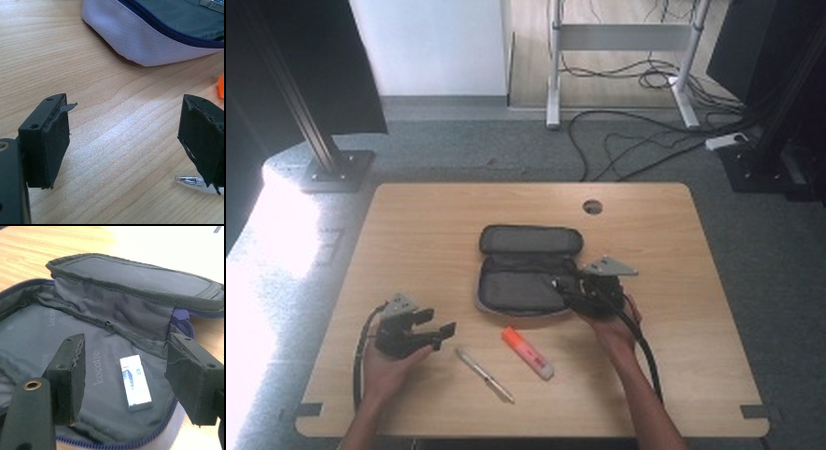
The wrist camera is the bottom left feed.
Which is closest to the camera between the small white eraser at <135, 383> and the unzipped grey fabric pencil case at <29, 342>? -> the small white eraser
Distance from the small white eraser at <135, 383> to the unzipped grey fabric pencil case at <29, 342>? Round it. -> approx. 5 in
